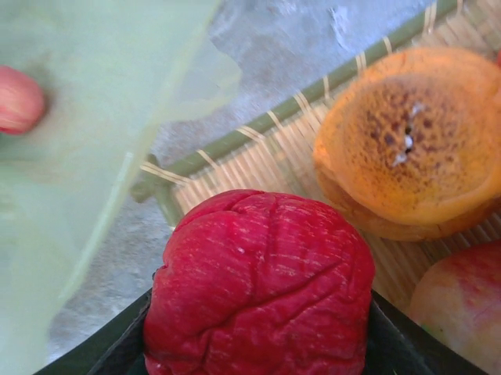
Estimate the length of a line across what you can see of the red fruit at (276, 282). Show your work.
Real size: about 5.5 cm
Opposite edges: (153, 282), (372, 282)
Size in pixels = 372 - 153 = 219 px
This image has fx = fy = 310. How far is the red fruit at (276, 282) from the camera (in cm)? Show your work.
Distance = focal length * real size / size in pixels = 310 * 5.5 / 219 = 7.8 cm
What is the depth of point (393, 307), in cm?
7.4
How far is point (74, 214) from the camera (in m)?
0.19
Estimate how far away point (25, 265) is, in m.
0.20
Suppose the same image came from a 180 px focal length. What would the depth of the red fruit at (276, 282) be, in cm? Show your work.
Distance = focal length * real size / size in pixels = 180 * 5.5 / 219 = 4.5 cm
